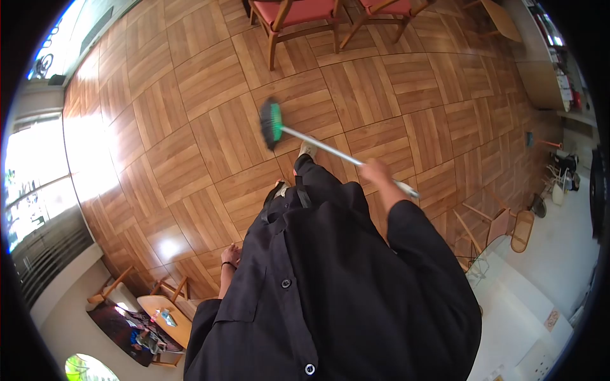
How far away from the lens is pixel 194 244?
1479 mm

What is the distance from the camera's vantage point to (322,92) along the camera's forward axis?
1.230m

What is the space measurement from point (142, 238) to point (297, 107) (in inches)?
76.65

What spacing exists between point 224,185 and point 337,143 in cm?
86.8

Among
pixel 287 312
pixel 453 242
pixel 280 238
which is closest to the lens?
pixel 287 312

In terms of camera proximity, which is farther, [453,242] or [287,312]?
[453,242]

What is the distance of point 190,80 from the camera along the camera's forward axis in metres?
1.068

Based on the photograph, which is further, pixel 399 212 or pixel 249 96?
pixel 249 96

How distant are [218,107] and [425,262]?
1415mm

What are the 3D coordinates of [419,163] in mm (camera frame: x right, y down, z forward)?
(981, -266, 1464)

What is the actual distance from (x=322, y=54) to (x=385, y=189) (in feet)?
3.813

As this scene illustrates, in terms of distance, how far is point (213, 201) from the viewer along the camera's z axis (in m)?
1.397

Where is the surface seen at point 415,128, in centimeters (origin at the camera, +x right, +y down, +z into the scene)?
(89.9, -53.5, 135.8)

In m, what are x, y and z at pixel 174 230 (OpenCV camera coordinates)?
(-1.172, 0.327, 1.452)

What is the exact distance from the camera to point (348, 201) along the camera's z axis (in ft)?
1.667

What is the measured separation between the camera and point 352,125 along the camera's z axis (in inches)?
51.72

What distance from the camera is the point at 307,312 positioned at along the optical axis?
0.168m

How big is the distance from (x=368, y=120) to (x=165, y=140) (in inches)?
61.17

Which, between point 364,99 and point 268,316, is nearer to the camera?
point 268,316

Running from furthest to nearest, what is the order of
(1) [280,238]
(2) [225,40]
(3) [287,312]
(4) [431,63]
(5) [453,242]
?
1. (5) [453,242]
2. (4) [431,63]
3. (2) [225,40]
4. (1) [280,238]
5. (3) [287,312]

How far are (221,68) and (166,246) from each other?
1.614 m

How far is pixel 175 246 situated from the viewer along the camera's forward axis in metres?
1.492

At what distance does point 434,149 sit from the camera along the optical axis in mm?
1414
